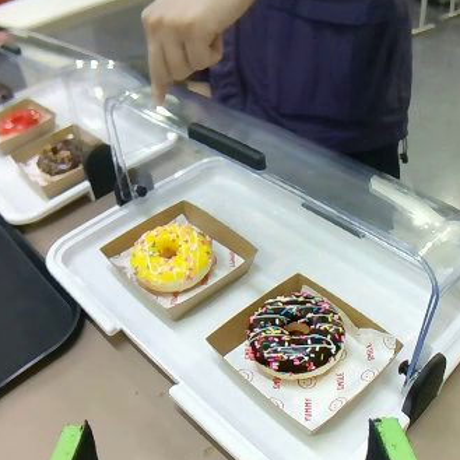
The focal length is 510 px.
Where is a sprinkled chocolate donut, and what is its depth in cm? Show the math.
Position in the image: (295, 333)
Opposite edges: (248, 335), (344, 335)
Span in pixels = 344 - 248 = 96 px
True span: about 9.1 cm
Depth = focal length * true span / span in pixels = 510 * 9.1 / 96 = 48.3 cm
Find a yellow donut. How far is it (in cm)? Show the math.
Position in the image: (171, 259)
Opposite edges: (131, 267), (212, 249)
Span in pixels = sqrt((212 - 131)^2 + (267 - 249)^2) = 83 px
True span: about 9.3 cm
Depth = focal length * true span / span in pixels = 510 * 9.3 / 83 = 57.1 cm
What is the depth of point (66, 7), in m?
1.68
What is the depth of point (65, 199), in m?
0.67
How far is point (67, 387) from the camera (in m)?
0.48
